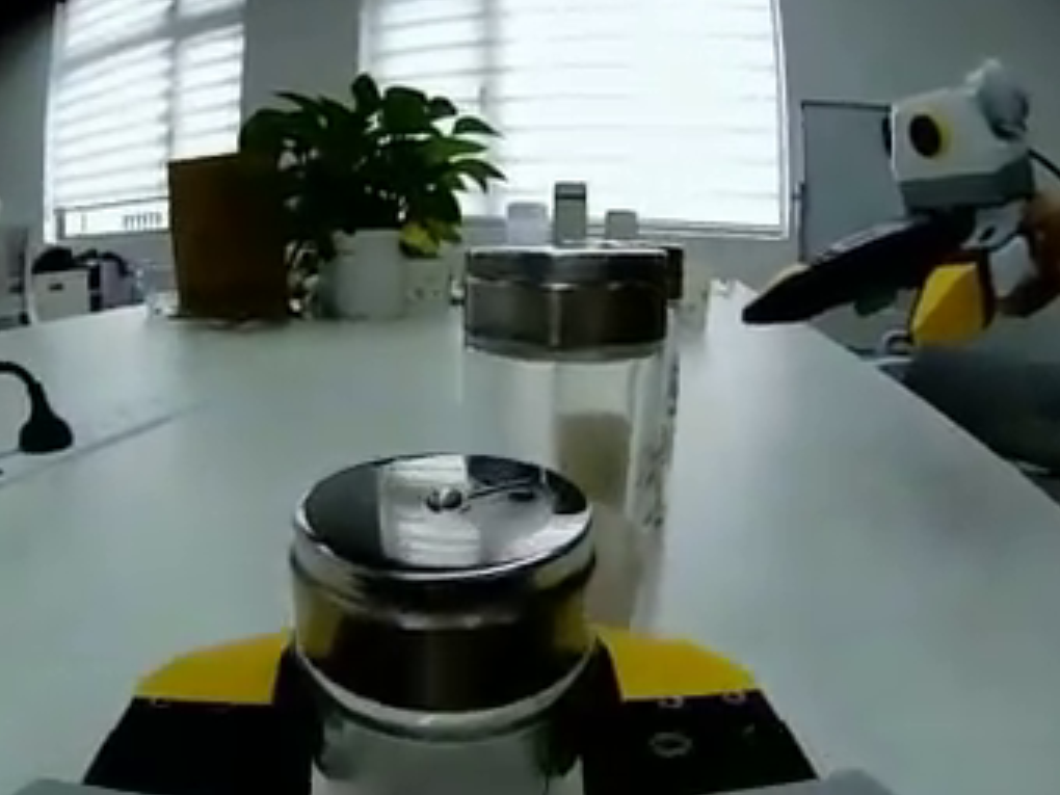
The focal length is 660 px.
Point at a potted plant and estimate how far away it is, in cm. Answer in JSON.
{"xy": [378, 163], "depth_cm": 88.3}
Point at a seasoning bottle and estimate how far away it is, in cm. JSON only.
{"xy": [441, 568], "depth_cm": 7.2}
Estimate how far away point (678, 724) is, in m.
0.075
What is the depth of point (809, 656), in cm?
16.7
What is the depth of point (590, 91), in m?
2.350
